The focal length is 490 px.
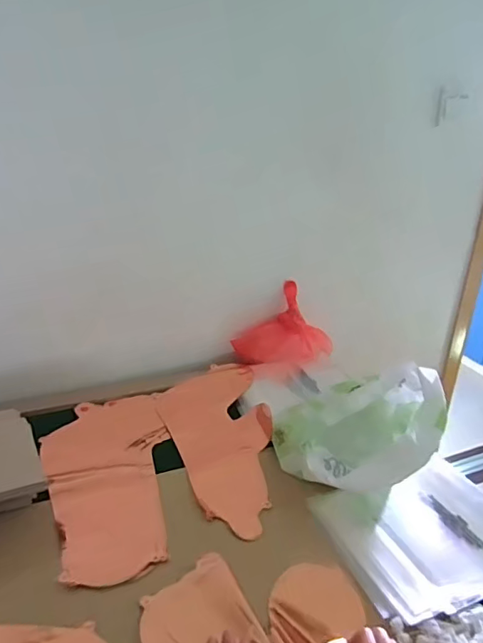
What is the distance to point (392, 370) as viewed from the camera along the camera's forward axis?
841 millimetres

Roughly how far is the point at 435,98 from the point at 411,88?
0.07 m

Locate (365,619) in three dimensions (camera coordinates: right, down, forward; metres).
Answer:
(0.149, 0.360, 0.590)

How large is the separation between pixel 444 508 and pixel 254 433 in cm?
33.1

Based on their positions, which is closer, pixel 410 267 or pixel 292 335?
pixel 292 335

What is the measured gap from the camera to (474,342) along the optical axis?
8.470 ft

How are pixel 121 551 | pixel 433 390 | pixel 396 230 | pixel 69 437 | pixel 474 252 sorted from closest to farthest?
pixel 121 551 < pixel 433 390 < pixel 69 437 < pixel 396 230 < pixel 474 252

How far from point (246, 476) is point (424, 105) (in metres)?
0.92

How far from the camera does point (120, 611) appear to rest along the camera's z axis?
589 mm

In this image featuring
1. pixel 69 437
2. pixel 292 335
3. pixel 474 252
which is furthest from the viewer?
pixel 474 252

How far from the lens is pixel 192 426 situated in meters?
0.92

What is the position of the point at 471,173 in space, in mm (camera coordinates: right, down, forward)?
(580, -375, 1238)

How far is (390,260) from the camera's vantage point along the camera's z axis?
1.27 metres

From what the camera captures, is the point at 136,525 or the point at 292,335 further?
the point at 292,335

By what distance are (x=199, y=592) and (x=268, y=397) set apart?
17.78 inches

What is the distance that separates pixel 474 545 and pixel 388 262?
29.38 inches

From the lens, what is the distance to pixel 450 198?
124.6 cm

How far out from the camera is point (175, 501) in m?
0.75

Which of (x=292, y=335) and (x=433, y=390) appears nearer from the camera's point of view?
(x=433, y=390)

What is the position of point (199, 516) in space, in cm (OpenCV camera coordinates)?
(-6.3, 28.9, 72.7)

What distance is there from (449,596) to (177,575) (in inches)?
13.47

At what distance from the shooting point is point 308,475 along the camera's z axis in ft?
2.31

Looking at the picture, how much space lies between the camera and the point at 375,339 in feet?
4.23
